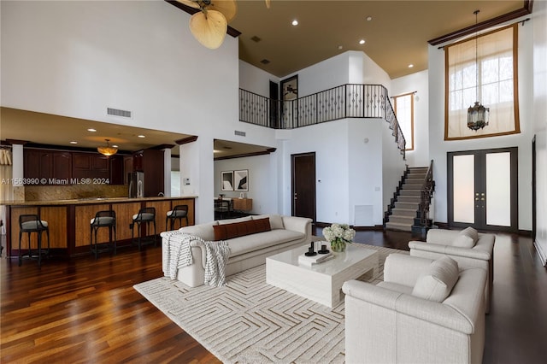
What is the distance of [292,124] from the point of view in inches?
370

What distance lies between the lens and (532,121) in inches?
242

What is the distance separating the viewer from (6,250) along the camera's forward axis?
4.72m

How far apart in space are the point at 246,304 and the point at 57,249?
14.1ft

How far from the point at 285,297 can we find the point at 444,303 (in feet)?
6.15

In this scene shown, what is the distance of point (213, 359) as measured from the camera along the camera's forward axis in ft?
6.59

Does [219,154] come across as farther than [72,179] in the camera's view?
Yes

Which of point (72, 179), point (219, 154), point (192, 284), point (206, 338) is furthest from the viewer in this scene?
point (219, 154)

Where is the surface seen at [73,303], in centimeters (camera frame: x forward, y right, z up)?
(293, -228, -139)

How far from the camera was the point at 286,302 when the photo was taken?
115 inches

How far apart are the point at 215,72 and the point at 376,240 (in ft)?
19.3

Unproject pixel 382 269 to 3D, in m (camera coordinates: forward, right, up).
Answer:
(4.04, 1.72, -1.38)

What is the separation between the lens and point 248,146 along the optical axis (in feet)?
27.5

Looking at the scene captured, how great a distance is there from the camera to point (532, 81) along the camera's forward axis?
614 centimetres

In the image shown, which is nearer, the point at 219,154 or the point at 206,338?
the point at 206,338

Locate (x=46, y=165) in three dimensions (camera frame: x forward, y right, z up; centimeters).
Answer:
(767, -679, 50)

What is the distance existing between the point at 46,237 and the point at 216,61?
542 centimetres

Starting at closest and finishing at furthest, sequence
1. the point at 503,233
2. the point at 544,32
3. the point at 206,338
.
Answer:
the point at 206,338
the point at 544,32
the point at 503,233

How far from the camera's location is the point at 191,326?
2.44 m

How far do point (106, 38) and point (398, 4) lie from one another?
658 cm

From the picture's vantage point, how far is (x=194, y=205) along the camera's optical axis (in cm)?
652

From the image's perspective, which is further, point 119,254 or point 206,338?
point 119,254

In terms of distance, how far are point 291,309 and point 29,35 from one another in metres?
5.75
